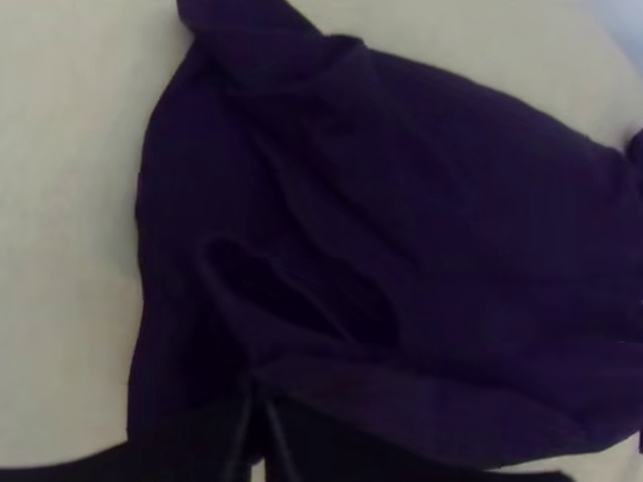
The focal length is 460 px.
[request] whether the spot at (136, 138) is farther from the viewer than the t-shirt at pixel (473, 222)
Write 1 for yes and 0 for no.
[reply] 0
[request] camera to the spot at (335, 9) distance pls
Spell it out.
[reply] Twenty-five centimetres.
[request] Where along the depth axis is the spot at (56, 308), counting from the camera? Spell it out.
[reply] Seventeen centimetres.
